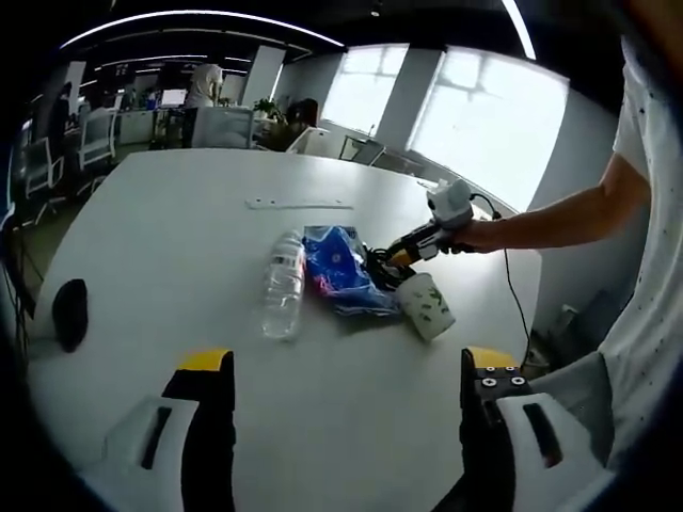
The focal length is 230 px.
What distance is point (447, 430) from the camera at?
1) 0.040 metres
2) 0.180 metres
3) 0.084 metres
Answer: 2) 0.180 metres
As seen in the photo, which lies farther from the camera: point (501, 166) or point (235, 76)?
1) point (235, 76)
2) point (501, 166)
Answer: 1) point (235, 76)
How much more distant from the viewpoint is point (461, 98) than point (292, 272)?
1) 1.166 metres
2) 1.788 metres
3) 2.741 metres
Answer: 2) 1.788 metres
